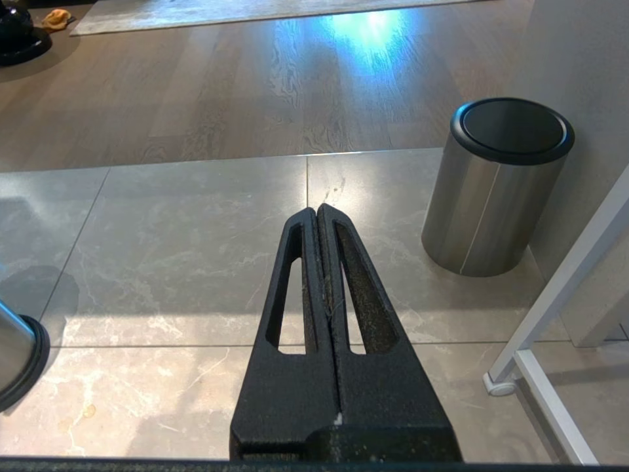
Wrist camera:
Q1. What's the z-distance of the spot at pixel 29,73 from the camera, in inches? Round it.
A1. It's roughly 63 inches from the lens.

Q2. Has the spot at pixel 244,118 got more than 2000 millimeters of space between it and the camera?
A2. No.

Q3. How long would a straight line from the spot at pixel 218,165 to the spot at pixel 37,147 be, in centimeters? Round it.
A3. 63 centimeters or so.

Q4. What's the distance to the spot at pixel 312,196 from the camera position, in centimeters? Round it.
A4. 108 centimeters or so.

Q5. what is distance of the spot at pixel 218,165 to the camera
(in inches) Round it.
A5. I'd estimate 47 inches.

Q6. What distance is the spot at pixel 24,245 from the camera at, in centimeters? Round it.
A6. Depth: 101 centimeters.

